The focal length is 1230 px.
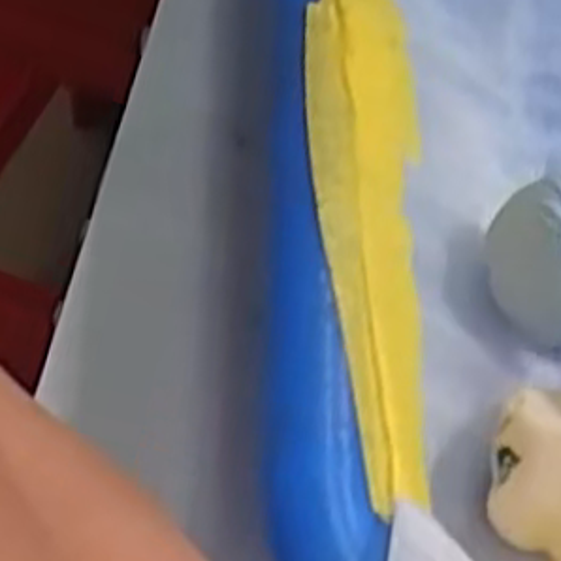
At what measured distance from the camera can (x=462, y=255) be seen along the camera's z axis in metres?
0.173

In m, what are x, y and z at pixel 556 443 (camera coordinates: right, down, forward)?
(0.032, 0.019, 0.145)

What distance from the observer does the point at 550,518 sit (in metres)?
0.146

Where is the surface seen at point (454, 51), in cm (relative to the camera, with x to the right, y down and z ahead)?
(2.8, -3.7, 19.7)

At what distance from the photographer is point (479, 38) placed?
204 millimetres

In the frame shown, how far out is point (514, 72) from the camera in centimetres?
20.1

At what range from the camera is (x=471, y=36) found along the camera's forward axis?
202 millimetres

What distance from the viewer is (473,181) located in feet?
0.604

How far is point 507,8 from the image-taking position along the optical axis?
0.210m

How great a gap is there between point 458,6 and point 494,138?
2.8 centimetres

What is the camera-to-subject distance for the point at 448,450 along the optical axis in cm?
15.8

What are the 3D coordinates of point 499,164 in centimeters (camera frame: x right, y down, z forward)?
(3.4, -1.8, 19.0)

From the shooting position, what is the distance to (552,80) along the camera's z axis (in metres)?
0.202
